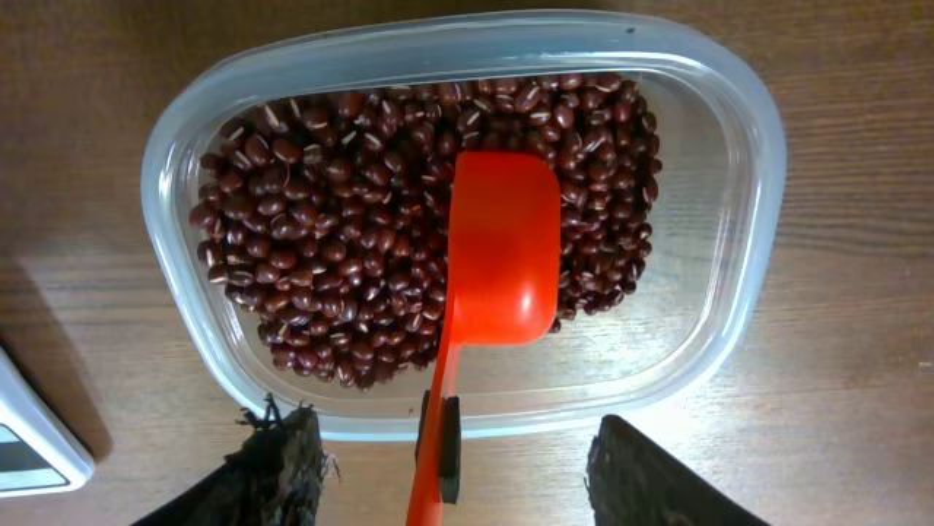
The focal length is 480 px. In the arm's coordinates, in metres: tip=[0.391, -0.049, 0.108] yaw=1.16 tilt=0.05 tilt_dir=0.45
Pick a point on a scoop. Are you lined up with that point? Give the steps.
Scoop: at (504, 231)
Where the gripper would land: (461, 435)
Gap right in the image: about 0.011 m
Gap up in the image: about 0.028 m
Image right, in the arm's axes = (cos(yaw), sin(yaw)) = (cos(1.16), sin(1.16)) = (0.399, 0.917)
Image up, in the arm's axes = (-sin(yaw), cos(yaw)) = (-0.917, 0.399)
Move = gap right * image right + gap up * image up = 0.011 * (0.399, 0.917) + 0.028 * (-0.917, 0.399) = (-0.021, 0.021) m
New position = tip + move = (0.391, -0.049) + (-0.021, 0.021) = (0.370, -0.028) m
Length of the move = sqrt((-0.021)^2 + 0.021^2) = 0.030 m
Lined up (within 0.02 m)? 0.030 >= 0.02, so no
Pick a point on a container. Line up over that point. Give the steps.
Container: at (623, 358)
Where the gripper would land: (461, 435)
Gap right in the image: about 0.084 m
Gap up in the image: about -0.073 m (measured parallel to the ground, though from here the point appears above the landing spot)
Image right, in the arm's axes = (cos(yaw), sin(yaw)) = (cos(1.16), sin(1.16)) = (0.399, 0.917)
Image up, in the arm's axes = (-sin(yaw), cos(yaw)) = (-0.917, 0.399)
Move = gap right * image right + gap up * image up = 0.084 * (0.399, 0.917) + (-0.073) * (-0.917, 0.399) = (0.100, 0.048) m
New position = tip + move = (0.391, -0.049) + (0.100, 0.048) = (0.491, -0.001) m
Length of the move = sqrt(0.100^2 + 0.048^2) = 0.111 m
Lined up to begin with (within 0.02 m)? 0.111 >= 0.02, so no
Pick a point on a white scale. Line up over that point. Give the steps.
White scale: at (47, 465)
Where the gripper would land: (461, 435)
Gap right in the image: about -0.209 m
Gap up in the image: about -0.128 m
Image right, in the arm's axes = (cos(yaw), sin(yaw)) = (cos(1.16), sin(1.16)) = (0.399, 0.917)
Image up, in the arm's axes = (-sin(yaw), cos(yaw)) = (-0.917, 0.399)
Move = gap right * image right + gap up * image up = -0.209 * (0.399, 0.917) + (-0.128) * (-0.917, 0.399) = (0.034, -0.243) m
New position = tip + move = (0.391, -0.049) + (0.034, -0.243) = (0.425, -0.292) m
Length of the move = sqrt(0.034^2 + (-0.243)^2) = 0.245 m
Lined up to begin with (within 0.02 m)? 0.245 >= 0.02, so no
